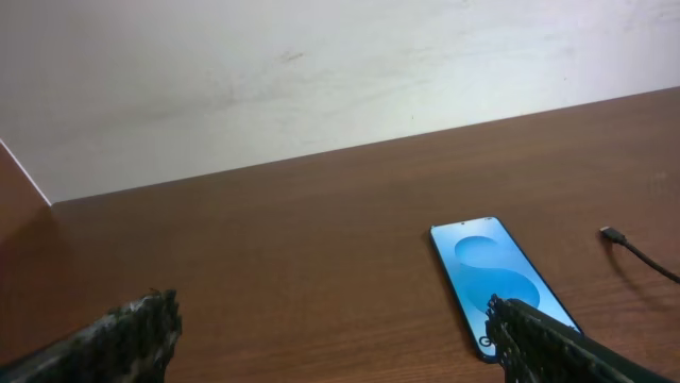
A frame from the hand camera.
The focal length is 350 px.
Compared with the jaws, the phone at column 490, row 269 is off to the right.
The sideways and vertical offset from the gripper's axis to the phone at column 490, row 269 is 5 in right and 5 in down.
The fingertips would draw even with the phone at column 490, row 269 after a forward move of 7 in.
